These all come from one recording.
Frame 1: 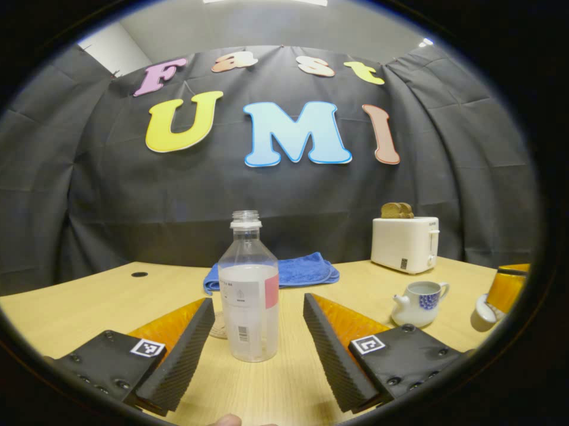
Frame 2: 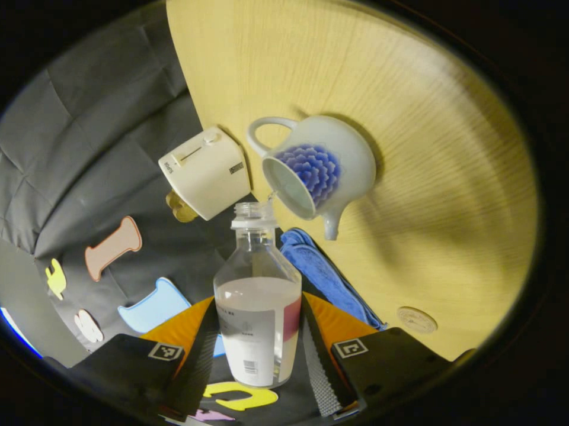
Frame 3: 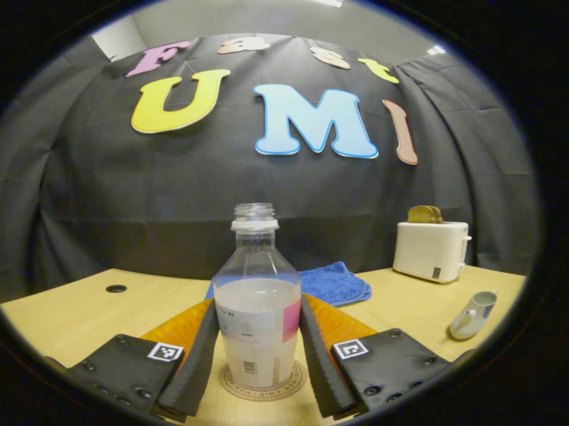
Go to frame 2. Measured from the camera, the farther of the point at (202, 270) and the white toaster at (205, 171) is the point at (202, 270).
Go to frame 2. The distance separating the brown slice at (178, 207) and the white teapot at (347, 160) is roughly 42.4 centimetres.
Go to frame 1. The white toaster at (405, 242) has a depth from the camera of 47.3 centimetres.
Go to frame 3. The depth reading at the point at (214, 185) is 46.9 centimetres.
